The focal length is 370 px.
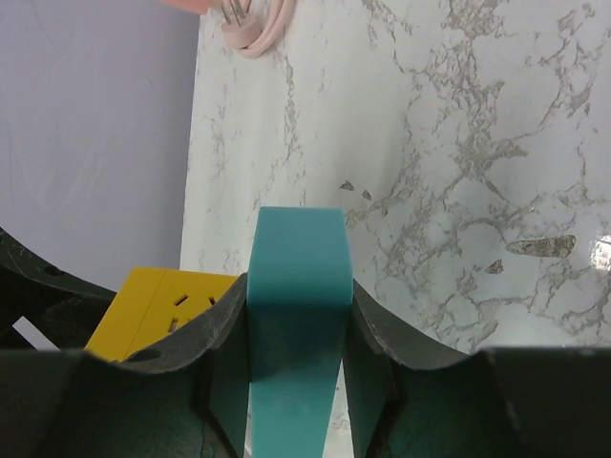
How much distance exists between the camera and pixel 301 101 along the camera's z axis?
300mm

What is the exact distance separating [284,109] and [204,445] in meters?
0.29

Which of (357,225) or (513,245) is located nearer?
(513,245)

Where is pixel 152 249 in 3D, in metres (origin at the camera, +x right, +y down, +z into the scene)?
(-0.238, 0.031, 0.585)

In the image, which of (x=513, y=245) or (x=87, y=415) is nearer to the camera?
(x=87, y=415)

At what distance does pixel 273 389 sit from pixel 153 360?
7.0 centimetres

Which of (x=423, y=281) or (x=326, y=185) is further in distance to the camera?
(x=326, y=185)

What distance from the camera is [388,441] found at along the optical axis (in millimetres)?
67

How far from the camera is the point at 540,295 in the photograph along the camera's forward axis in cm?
15.4

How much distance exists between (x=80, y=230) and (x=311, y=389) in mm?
511

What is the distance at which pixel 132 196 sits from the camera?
1.807 ft

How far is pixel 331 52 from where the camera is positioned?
26.8 centimetres

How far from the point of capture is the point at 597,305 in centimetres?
13.8

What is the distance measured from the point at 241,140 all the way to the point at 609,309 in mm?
333

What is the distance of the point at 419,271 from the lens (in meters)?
0.20

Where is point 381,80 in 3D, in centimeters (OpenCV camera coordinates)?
(4.8, -9.2, 22.8)

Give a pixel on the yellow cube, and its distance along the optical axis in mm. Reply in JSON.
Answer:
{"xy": [158, 304], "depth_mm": 159}

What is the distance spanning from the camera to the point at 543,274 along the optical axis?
0.15m
